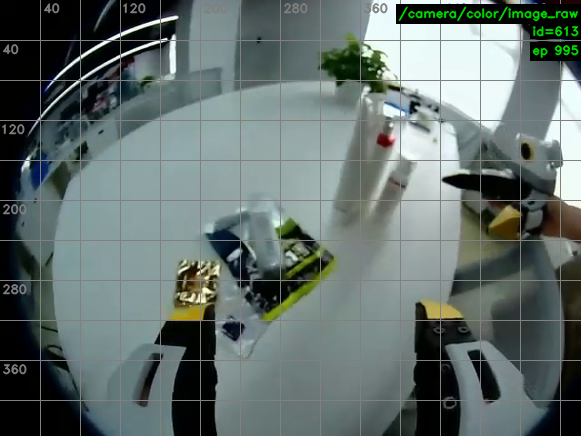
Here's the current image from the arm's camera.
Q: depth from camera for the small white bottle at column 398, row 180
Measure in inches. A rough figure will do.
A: I'd estimate 9 inches.
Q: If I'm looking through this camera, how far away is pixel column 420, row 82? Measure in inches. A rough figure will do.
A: Close to 54 inches.
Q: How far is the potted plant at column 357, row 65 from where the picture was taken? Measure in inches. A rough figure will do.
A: Close to 25 inches.
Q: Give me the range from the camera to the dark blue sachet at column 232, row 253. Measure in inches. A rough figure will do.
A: About 9 inches from the camera.
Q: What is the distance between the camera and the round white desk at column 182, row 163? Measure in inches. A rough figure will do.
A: 14 inches or so.
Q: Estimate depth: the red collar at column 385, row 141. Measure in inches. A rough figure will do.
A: Approximately 9 inches.
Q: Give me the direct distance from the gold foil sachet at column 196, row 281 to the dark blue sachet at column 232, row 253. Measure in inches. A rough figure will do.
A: approx 2 inches
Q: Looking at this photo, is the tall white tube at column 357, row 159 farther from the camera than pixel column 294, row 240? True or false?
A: false
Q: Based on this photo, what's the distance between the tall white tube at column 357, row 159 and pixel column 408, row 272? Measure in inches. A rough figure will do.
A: That's roughly 7 inches.
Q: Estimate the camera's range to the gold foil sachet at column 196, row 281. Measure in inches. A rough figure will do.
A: I'd say 8 inches.
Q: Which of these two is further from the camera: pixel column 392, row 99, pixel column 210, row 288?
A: Pixel column 392, row 99, I'd say.
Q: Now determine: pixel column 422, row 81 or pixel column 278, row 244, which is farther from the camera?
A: The farther one is pixel column 422, row 81.
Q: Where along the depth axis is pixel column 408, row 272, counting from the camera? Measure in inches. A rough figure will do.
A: That's 9 inches.
